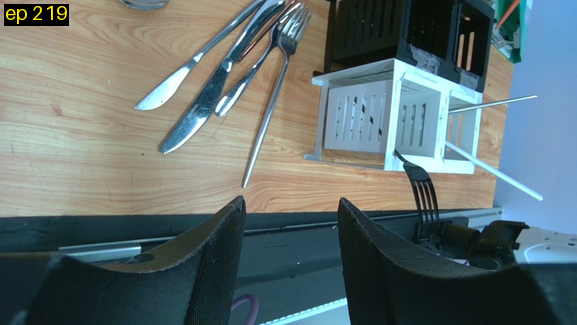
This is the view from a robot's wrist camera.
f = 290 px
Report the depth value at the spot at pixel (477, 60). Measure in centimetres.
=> 38.1 centimeters
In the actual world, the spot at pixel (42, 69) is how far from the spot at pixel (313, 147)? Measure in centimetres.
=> 28.8 centimeters
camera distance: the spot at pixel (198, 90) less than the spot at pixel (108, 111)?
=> No
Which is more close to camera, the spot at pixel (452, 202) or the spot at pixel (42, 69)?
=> The spot at pixel (42, 69)
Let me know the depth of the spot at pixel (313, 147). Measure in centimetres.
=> 39.7 centimeters
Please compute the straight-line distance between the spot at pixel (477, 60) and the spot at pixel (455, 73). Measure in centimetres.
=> 7.8 centimeters
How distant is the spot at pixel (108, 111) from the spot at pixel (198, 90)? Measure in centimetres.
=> 8.5 centimeters
